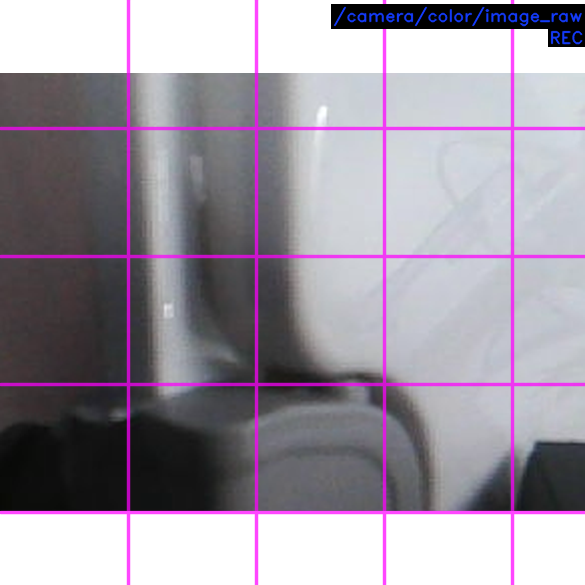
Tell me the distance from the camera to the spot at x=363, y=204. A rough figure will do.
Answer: About 90 millimeters
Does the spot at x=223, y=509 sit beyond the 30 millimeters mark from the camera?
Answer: Yes
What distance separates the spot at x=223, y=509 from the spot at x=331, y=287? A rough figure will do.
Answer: About 23 millimeters
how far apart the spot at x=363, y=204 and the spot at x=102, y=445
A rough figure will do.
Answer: About 32 millimeters
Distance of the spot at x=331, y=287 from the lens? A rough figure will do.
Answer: About 90 millimeters
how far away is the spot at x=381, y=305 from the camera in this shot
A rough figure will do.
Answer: About 96 millimeters
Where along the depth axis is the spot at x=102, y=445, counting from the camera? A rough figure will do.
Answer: About 87 millimeters
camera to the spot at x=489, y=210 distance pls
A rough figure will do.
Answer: About 107 millimeters
